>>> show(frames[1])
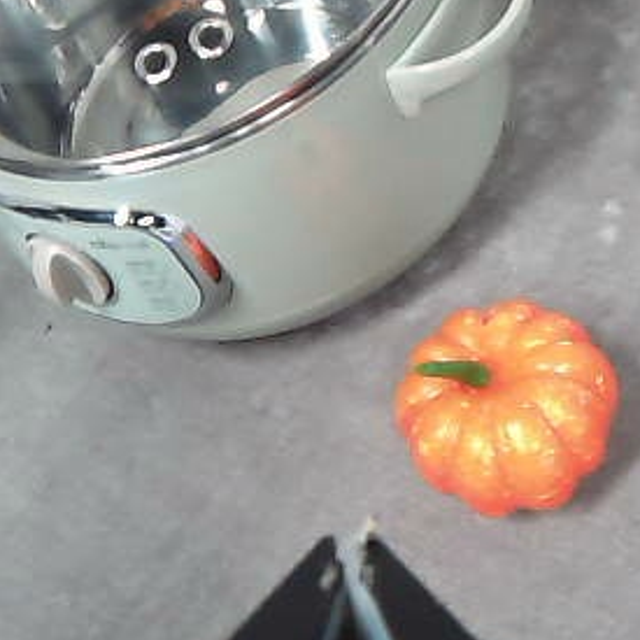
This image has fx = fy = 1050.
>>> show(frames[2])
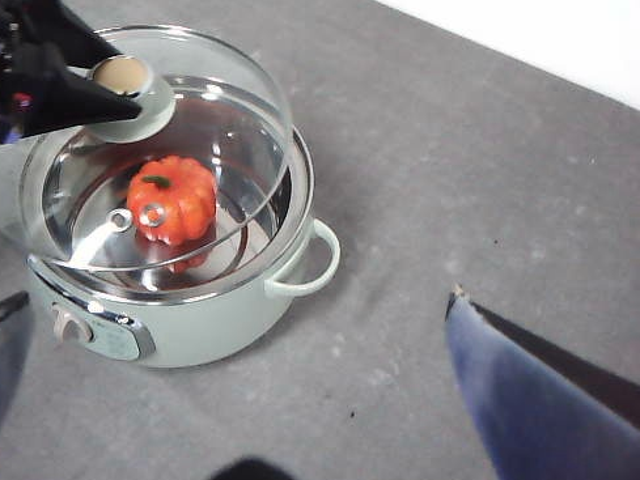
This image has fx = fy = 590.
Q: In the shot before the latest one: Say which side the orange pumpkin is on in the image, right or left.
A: right
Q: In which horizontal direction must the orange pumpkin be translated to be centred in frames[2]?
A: right
